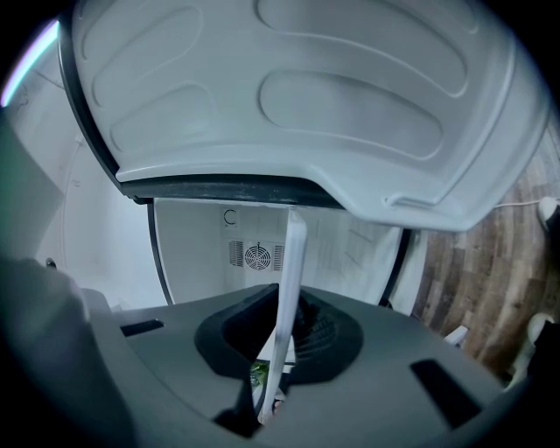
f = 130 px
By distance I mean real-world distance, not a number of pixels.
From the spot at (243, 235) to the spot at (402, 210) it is 39 centimeters.
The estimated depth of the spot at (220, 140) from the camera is 8 centimeters.
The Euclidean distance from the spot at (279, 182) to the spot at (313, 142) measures 4 centimeters.
